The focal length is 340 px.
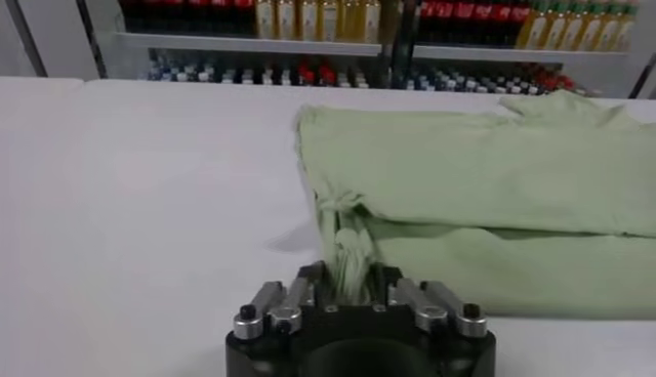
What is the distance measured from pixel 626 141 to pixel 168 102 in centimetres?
63.3

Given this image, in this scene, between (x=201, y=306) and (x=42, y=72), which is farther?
(x=42, y=72)

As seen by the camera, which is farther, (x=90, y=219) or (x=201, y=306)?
(x=90, y=219)

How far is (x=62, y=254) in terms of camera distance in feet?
0.792

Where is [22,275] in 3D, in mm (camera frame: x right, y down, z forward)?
(-205, 54, 225)

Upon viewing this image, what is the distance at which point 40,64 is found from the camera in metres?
1.673

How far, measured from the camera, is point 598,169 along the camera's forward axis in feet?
1.295

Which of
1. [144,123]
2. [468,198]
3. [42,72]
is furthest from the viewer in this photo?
[42,72]

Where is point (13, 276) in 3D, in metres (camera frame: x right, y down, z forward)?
(-0.210, 0.055, 0.224)

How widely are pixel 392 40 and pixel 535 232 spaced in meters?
0.984

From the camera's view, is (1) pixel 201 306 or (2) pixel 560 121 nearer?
(1) pixel 201 306

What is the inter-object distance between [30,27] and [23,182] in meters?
1.880

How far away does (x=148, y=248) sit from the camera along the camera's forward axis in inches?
9.91

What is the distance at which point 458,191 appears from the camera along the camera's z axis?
1.106 feet

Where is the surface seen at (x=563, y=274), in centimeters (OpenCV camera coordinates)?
(17.9, 6.1, 25.5)

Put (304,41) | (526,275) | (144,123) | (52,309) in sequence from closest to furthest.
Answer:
(52,309), (526,275), (144,123), (304,41)

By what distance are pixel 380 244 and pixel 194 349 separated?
0.149 meters

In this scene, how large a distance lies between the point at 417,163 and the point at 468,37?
1101mm

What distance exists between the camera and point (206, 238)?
0.868 ft

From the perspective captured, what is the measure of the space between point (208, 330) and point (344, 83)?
46.88 inches

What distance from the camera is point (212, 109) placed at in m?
0.459

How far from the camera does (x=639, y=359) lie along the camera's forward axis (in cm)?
20.5

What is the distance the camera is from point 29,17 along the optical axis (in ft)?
5.144
